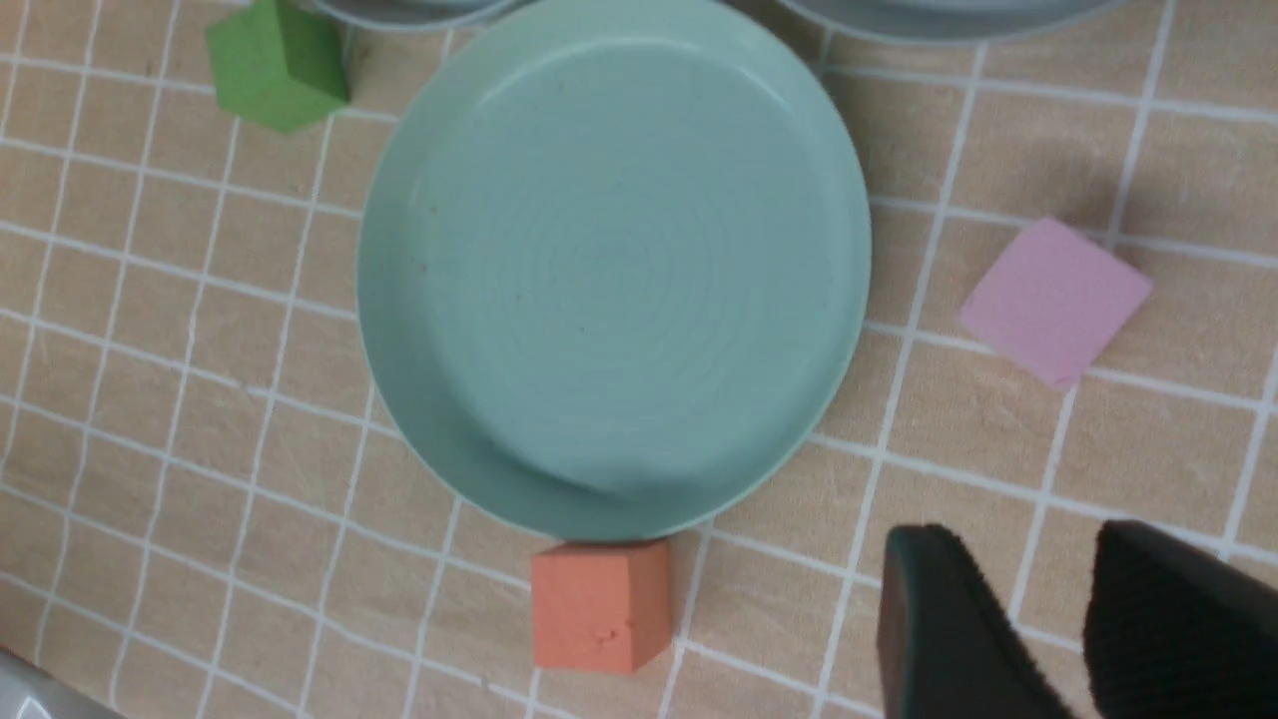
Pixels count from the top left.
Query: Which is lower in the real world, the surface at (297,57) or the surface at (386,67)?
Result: the surface at (386,67)
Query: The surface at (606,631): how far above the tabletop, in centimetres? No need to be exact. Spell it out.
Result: three centimetres
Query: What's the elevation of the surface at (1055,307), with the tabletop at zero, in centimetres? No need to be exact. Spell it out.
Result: three centimetres
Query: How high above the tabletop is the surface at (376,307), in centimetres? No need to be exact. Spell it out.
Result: two centimetres
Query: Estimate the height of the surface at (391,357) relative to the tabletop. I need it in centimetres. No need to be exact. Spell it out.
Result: two centimetres
